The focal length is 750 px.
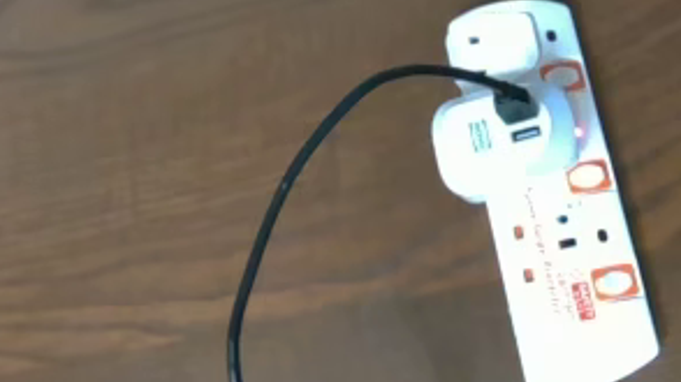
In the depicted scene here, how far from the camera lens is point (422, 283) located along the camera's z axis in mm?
415

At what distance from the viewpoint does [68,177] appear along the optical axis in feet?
1.704

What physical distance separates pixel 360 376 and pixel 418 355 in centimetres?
3.5

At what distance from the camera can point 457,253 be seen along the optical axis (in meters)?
0.411

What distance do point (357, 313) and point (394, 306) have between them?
2.2 cm

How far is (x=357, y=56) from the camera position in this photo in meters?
0.458

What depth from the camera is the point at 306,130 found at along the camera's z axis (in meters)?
0.461

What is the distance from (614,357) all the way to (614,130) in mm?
121

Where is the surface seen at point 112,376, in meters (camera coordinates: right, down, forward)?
(-0.141, 0.116, 0.476)

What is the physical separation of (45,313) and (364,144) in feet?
0.791

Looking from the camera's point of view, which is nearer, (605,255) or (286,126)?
(605,255)

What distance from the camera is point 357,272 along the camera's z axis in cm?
43.1

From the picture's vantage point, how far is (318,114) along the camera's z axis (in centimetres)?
46.0

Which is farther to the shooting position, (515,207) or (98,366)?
(98,366)

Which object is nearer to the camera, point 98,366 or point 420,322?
point 420,322

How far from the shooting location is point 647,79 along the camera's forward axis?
1.285 ft

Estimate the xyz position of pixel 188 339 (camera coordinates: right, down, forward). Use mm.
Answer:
(-91, 90, 461)

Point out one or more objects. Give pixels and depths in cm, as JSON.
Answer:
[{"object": "white socket", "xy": [559, 228], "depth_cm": 36.8}]
